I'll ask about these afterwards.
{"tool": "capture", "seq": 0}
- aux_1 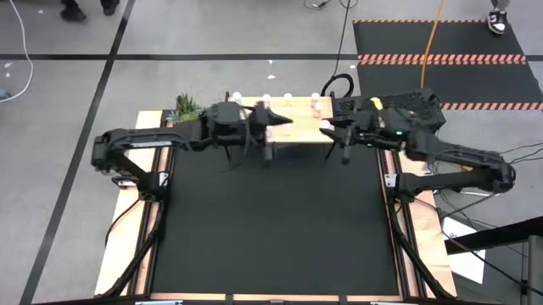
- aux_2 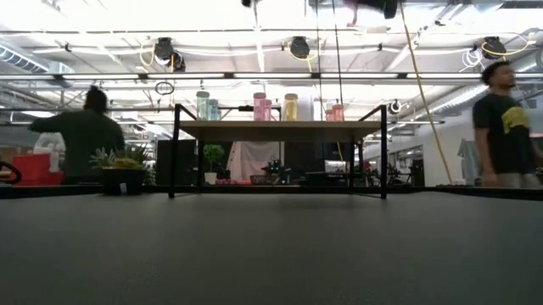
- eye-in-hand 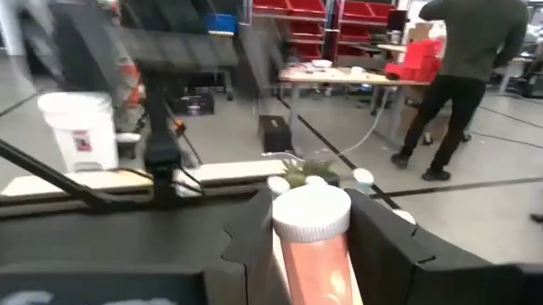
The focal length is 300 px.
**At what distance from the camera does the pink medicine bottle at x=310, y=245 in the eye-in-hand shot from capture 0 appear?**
Approximately 0.09 m

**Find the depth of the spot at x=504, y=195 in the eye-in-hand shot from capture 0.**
Approximately 2.51 m

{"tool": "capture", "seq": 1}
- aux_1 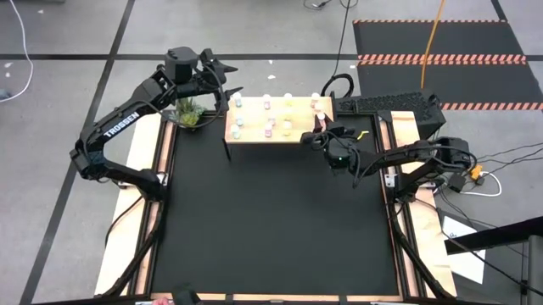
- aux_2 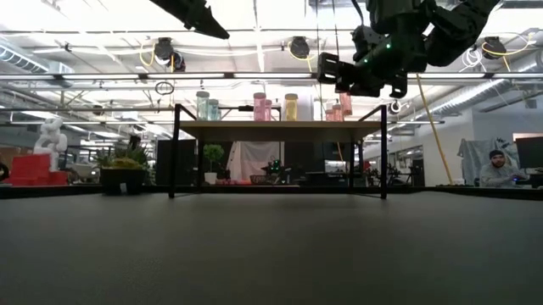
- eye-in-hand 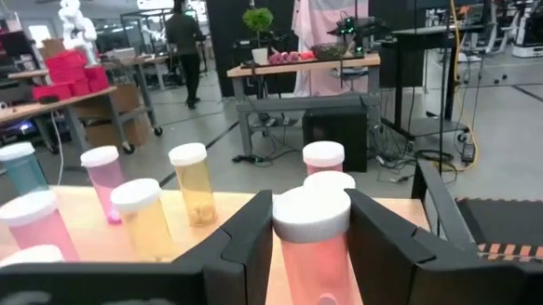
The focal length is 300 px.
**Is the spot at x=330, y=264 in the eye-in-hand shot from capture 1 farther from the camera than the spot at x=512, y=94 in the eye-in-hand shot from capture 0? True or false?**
False

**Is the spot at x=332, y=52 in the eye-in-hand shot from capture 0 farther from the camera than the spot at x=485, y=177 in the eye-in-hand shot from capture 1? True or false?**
True

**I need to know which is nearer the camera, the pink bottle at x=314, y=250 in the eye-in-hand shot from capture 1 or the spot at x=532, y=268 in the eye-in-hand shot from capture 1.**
The spot at x=532, y=268 in the eye-in-hand shot from capture 1

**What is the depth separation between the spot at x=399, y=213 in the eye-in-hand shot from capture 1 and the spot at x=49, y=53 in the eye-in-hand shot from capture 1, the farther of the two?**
Approximately 2.69 m

